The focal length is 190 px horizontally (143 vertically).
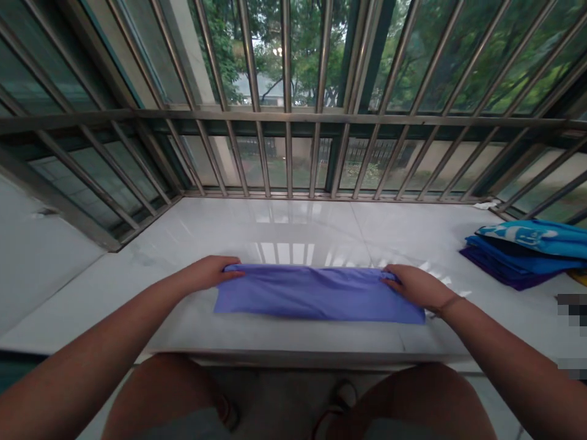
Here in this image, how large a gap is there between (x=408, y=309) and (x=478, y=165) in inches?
35.58

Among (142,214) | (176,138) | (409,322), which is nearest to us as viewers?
(409,322)

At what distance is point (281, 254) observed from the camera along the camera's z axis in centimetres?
137.5

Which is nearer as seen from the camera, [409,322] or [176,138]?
[409,322]

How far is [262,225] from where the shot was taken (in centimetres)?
109.4

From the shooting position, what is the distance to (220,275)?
431 mm

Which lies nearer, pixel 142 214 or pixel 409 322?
pixel 409 322

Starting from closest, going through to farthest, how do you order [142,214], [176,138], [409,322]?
[409,322] → [176,138] → [142,214]

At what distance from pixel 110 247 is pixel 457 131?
1262mm

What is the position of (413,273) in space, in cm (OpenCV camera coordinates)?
(24.9, 14.7, 38.7)

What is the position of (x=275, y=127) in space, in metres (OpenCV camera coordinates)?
(-0.068, -0.464, 0.702)

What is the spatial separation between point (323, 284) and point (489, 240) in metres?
0.542

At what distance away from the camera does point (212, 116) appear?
612 millimetres

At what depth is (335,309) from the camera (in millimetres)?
433

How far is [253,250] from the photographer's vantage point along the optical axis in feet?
4.460

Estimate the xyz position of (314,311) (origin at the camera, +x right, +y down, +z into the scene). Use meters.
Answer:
(0.047, 0.269, 0.434)

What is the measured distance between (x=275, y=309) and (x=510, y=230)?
670 millimetres

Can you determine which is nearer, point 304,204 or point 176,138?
point 176,138

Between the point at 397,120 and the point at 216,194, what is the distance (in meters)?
0.827

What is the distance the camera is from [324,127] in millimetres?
653

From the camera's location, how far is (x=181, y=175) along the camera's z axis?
0.906 meters

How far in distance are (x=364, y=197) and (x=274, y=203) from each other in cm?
43.7

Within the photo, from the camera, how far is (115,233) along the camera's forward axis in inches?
25.95
